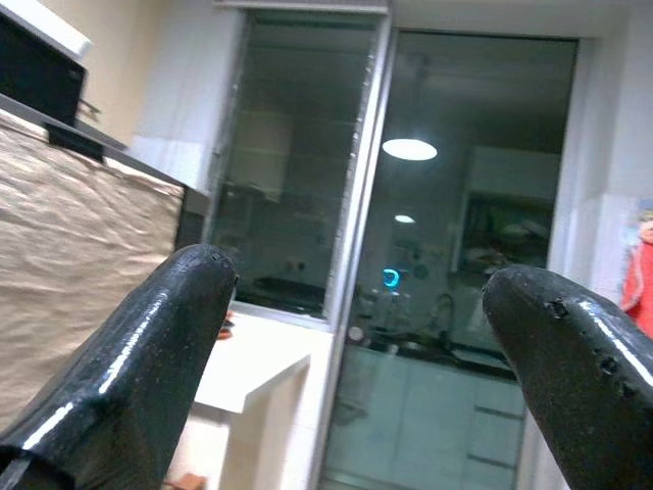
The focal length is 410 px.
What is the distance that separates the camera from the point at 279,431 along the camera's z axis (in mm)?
1011

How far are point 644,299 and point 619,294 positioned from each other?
0.052 m

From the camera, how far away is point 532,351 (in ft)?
0.266

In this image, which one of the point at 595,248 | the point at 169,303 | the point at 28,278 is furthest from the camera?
the point at 595,248

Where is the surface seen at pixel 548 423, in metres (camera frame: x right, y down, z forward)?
(0.041, 0.034, 0.077)

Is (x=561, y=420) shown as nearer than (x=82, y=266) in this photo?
Yes

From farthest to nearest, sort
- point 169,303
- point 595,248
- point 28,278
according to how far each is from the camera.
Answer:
1. point 595,248
2. point 28,278
3. point 169,303

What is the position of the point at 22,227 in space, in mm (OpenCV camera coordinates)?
(-244, -11, 332)

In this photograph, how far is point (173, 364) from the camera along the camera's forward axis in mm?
69

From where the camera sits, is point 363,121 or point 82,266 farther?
point 363,121

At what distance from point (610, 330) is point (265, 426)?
0.957m

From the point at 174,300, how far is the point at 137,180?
0.428 m

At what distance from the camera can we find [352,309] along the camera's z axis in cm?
125.6

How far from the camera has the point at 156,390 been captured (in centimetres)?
6.4

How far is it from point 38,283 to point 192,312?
0.350 m

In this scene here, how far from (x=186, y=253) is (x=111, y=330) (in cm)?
2.8

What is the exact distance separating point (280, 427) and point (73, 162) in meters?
0.842

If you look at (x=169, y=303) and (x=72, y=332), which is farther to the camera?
(x=72, y=332)

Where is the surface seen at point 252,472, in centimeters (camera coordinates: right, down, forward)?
(-15.7, 49.2, 87.4)

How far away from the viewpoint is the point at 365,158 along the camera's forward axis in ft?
4.128

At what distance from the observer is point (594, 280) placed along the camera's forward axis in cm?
103.5

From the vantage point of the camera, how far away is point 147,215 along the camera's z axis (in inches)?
18.67

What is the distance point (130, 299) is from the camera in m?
0.071
